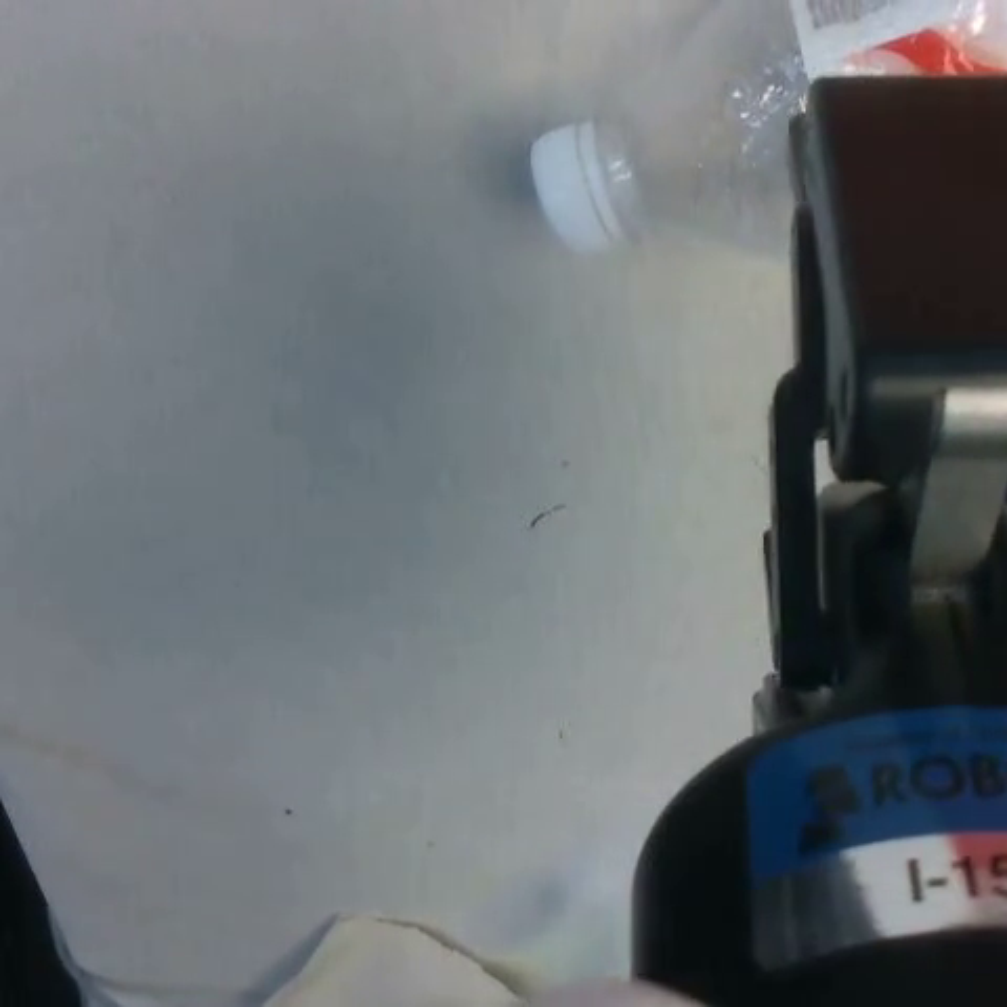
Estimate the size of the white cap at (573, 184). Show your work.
Actual span ≈ 3.2 cm
Edges: (557, 128), (593, 251)
Apparent span = √((593 - 557)² + (251 - 128)²) = 128 px
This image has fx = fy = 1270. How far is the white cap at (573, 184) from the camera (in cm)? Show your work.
Distance = focal length × actual span / apparent span = 1270 × 3.2 / 128 = 31.8 cm
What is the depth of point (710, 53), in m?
0.34
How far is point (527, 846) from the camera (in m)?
0.59
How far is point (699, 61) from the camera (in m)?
0.35
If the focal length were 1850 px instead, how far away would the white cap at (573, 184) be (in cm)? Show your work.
Distance = focal length × actual span / apparent span = 1850 × 3.2 / 128 = 46.2 cm
